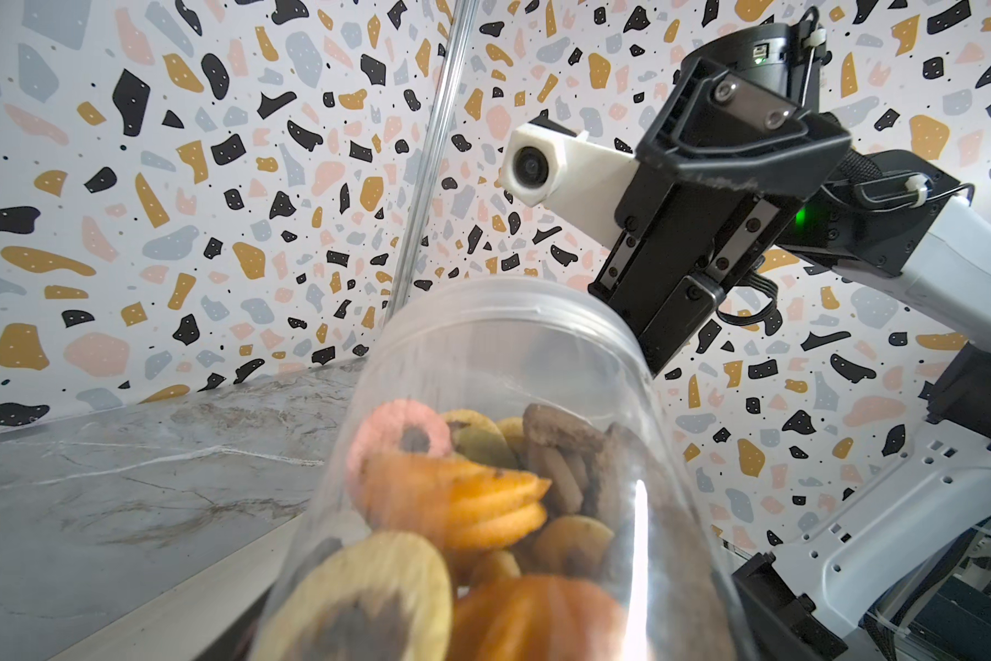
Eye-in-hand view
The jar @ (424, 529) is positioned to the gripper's left.
